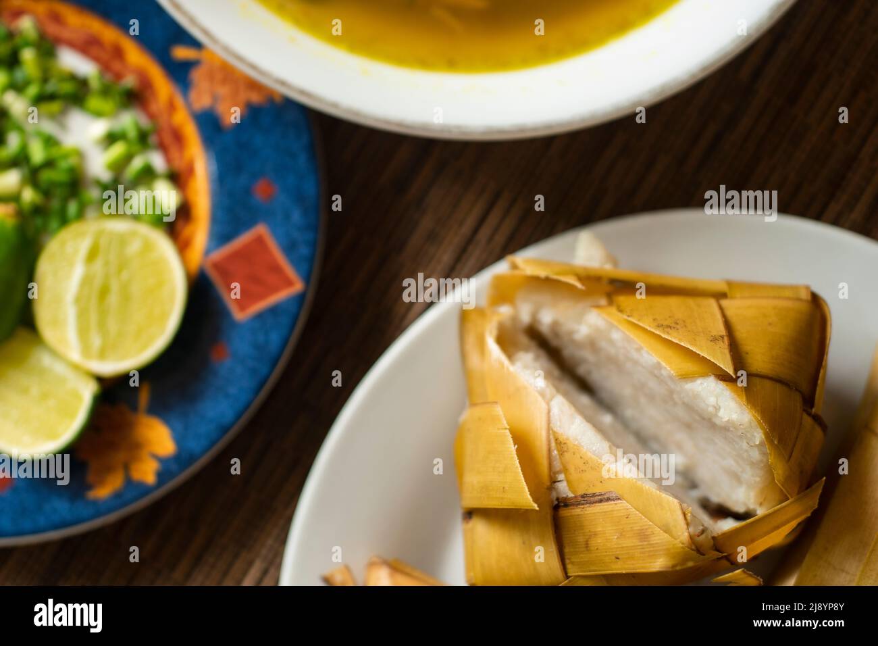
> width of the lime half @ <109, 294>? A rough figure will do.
It's about 0.04 m across.
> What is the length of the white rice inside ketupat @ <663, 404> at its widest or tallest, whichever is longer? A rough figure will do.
Roughly 0.08 m at its longest.
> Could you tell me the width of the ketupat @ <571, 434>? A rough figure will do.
My estimate is 0.09 m.
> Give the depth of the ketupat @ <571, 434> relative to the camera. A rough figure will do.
I'd estimate 0.31 m.
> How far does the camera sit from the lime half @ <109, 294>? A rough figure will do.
The lime half @ <109, 294> sits about 0.34 m away.
